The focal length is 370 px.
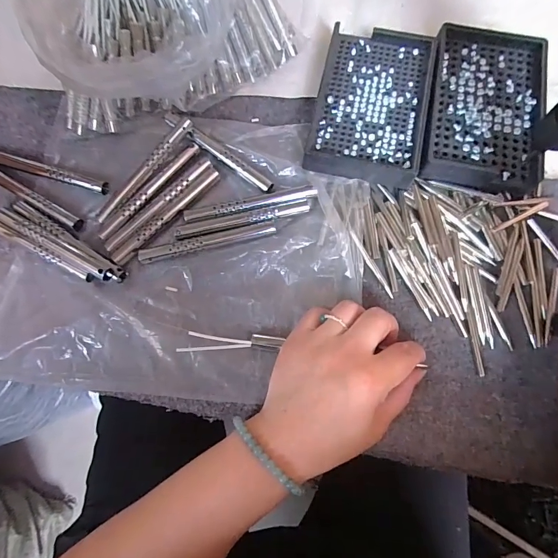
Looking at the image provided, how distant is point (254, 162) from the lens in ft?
1.020

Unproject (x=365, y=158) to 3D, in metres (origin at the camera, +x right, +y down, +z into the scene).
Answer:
(0.069, -0.096, 0.295)

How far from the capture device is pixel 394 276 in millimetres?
290

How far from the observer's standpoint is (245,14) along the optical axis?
305 mm

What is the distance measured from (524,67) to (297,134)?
203mm

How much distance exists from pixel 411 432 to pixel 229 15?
1.159 ft

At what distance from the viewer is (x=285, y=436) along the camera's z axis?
0.751 ft

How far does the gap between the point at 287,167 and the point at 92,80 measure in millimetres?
158

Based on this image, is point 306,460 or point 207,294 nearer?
point 306,460

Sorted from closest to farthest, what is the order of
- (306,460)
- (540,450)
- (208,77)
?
(306,460) → (540,450) → (208,77)

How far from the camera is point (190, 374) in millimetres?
279

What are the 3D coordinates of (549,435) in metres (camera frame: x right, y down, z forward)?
(0.193, 0.112, 0.266)

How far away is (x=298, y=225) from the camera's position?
0.980 feet

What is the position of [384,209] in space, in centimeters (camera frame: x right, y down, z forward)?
(8.5, -5.6, 30.0)

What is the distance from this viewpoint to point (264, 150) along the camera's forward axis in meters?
0.315

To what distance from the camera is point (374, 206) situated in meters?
0.304

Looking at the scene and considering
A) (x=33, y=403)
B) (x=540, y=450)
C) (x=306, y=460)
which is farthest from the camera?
(x=33, y=403)

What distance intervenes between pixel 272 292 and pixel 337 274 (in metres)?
0.053

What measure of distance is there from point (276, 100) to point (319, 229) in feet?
0.432

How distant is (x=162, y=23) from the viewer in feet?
0.972

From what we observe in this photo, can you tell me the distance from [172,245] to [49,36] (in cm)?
16.9

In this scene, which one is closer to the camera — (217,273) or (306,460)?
(306,460)

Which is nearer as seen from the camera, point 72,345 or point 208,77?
point 72,345
